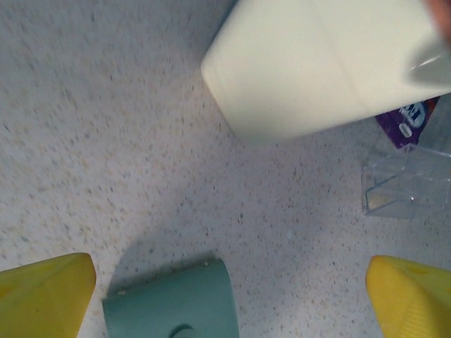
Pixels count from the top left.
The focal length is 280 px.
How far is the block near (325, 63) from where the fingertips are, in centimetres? 13 cm
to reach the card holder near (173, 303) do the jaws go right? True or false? False
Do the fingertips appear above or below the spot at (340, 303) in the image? Above
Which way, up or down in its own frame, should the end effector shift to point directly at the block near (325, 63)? Up
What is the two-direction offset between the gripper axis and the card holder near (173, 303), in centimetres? 5 cm to the left, 13 cm down
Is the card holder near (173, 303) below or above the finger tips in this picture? Below
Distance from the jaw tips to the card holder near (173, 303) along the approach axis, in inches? 3 in
